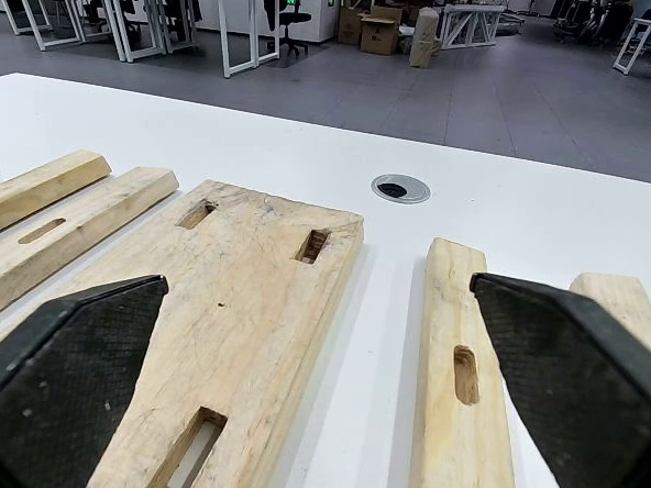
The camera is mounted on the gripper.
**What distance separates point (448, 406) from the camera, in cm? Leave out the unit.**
14.3

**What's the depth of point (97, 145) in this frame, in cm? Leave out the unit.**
38.0

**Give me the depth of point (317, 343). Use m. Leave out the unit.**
0.176

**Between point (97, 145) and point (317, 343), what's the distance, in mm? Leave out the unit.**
363

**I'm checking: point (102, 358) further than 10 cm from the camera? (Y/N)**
N

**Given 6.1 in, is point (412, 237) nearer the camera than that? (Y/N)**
N

